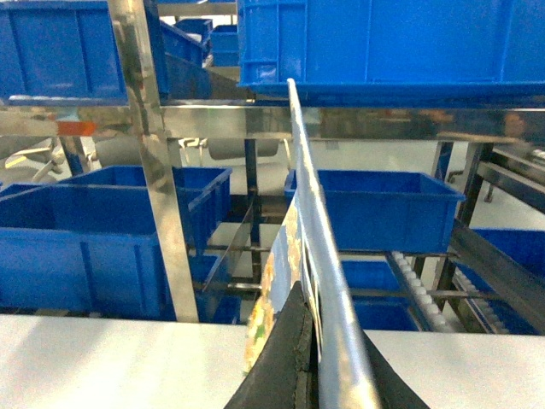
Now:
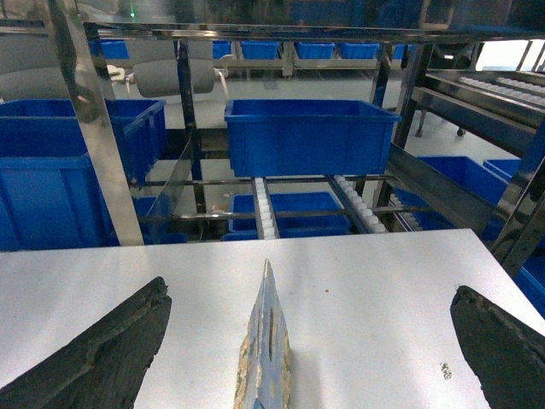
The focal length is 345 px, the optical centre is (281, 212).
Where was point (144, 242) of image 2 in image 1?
[199, 319]
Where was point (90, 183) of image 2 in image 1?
[157, 257]
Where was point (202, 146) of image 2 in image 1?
[262, 211]
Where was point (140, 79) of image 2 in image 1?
[212, 144]
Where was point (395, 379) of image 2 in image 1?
out of view
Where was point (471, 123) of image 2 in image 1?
out of view
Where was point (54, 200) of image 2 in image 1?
[125, 271]
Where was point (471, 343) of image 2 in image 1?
on the gripper
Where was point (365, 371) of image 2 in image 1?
out of view
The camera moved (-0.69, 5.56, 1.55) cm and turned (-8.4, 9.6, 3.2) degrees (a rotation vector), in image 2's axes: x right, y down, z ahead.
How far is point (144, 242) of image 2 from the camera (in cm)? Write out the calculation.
Same point in image 1: (199, 319)
Lens distortion: small
Corrected for the turn = (199, 319) rotated by (8.4, -9.6, -3.2) degrees = (144, 276)
Disparity in y = 276 - 242 = 34 px
Pixels from centre = 276 - 212 = 64 px
Depth = (focal length · move down - pixels from centre · move ahead) / disparity = (345 · 5.56 - 64 · 1.55) / 34 = (1918.2 - 99.2) / 34 = 1819 / 34 = 53.5 cm
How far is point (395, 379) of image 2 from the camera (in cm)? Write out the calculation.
Same point in image 1: out of view, so can't triangulate
Estimated depth ≈ 36.8 cm
